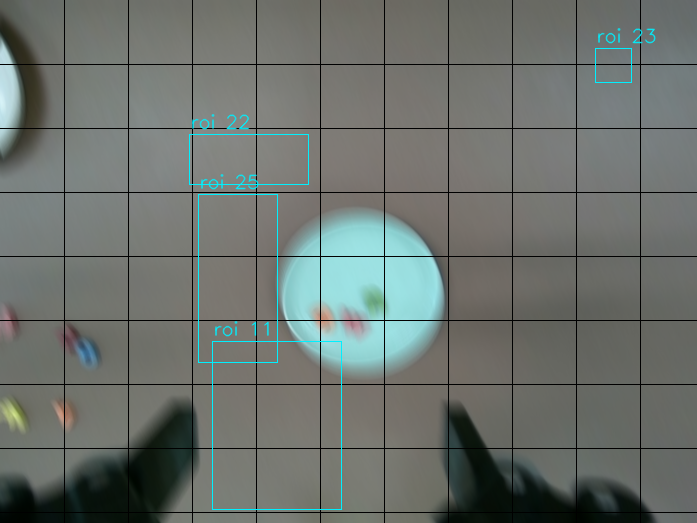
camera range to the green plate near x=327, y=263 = 52.9 cm
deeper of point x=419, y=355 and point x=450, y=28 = point x=419, y=355
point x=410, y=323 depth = 53.8 cm
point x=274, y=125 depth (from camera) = 50.0 cm
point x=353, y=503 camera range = 61.2 cm
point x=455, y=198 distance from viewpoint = 50.9 cm
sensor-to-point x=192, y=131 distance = 50.6 cm
